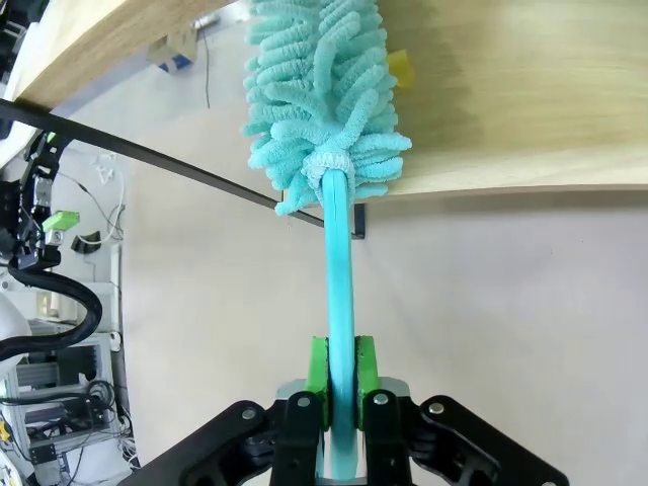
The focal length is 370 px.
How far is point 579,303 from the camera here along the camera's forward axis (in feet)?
0.892

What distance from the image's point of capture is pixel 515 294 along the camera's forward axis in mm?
304

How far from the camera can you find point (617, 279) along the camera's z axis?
0.830 ft

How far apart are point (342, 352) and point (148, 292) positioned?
528mm

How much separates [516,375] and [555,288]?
0.088 metres

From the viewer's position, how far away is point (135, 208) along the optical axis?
23.72 inches

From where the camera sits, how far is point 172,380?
526mm

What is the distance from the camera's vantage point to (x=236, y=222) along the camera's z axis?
1.566 ft

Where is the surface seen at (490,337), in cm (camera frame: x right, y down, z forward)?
(16.6, 7.9, 31.4)

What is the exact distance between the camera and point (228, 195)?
48.9 cm

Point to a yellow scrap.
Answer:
(398,69)

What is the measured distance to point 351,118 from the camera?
0.135 m

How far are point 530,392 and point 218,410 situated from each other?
1.296 ft

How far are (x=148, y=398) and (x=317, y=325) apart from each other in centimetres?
36.5

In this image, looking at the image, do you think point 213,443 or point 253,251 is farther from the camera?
point 253,251

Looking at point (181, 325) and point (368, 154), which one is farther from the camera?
point (181, 325)

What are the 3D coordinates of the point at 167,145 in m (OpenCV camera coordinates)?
(-0.243, -0.180, 0.570)

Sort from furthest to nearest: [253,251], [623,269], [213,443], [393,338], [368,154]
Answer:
[253,251] → [393,338] → [623,269] → [368,154] → [213,443]
